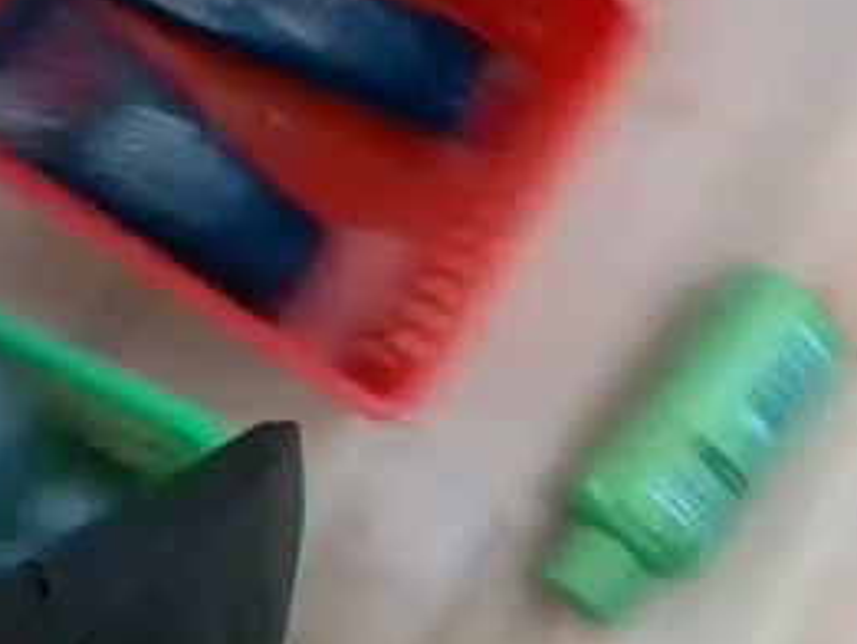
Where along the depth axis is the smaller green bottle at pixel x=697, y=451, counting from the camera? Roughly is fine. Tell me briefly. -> Depth: 255mm.
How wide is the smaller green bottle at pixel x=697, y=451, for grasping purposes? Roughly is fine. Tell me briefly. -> Best guess: 32mm.
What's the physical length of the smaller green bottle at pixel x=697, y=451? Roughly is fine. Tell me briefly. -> around 99mm
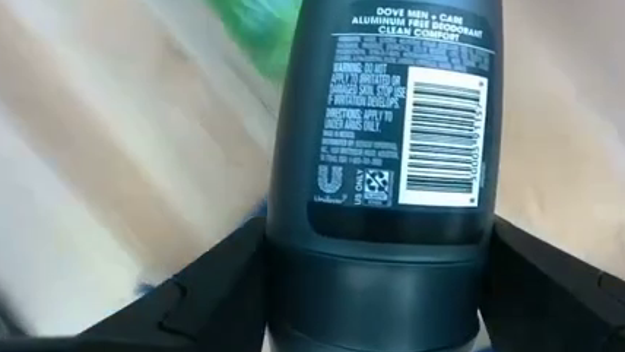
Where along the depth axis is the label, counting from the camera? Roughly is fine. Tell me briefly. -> Depth: 80mm.
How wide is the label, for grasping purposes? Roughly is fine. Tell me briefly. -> Best guess: 28mm.
